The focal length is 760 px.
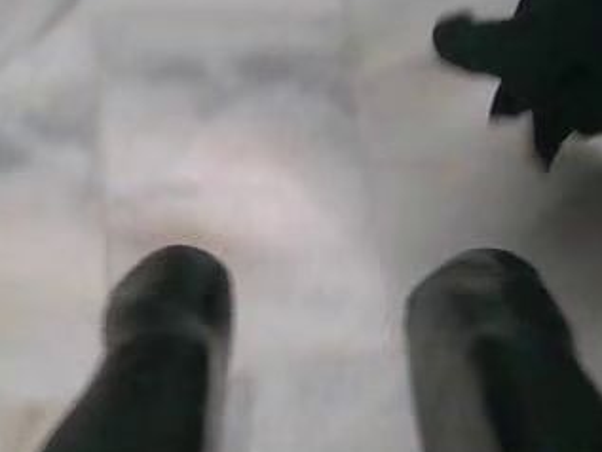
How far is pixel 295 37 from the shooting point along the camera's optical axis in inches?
33.49

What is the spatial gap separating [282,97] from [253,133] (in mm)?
52

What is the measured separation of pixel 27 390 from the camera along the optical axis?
71.2cm

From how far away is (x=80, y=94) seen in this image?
83.6cm

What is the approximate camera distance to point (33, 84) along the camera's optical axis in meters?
0.844

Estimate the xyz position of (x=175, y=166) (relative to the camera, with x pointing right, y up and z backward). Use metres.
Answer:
(-0.131, 0.061, -0.795)

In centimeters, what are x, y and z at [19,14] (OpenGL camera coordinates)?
(-32.7, 24.6, -88.1)

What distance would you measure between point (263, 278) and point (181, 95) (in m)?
0.230

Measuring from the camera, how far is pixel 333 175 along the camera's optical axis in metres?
0.779

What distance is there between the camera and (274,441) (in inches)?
26.71

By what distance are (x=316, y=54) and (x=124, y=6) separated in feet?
0.760

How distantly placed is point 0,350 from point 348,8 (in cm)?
51.9

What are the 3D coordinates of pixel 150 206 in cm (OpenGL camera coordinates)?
(-15.4, 1.9, -77.9)

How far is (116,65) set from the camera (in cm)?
84.8

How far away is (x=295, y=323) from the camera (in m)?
0.720

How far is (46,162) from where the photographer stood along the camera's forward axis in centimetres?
80.6
